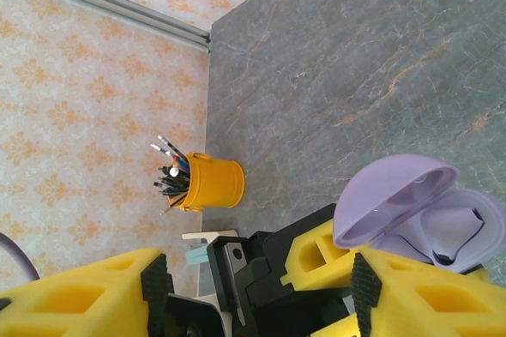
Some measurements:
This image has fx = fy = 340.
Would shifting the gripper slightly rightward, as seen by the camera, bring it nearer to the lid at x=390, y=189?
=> yes
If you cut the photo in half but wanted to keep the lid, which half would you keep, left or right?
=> right
